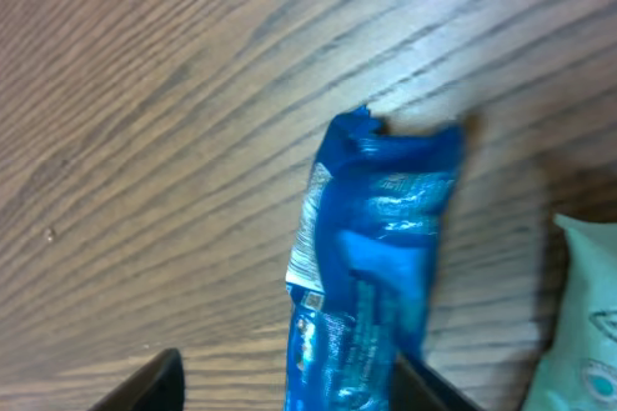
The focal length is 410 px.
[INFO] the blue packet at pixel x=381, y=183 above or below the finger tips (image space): above
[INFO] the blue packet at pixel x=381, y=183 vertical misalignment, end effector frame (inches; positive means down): -1.3
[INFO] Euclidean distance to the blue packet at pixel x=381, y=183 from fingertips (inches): 2.2
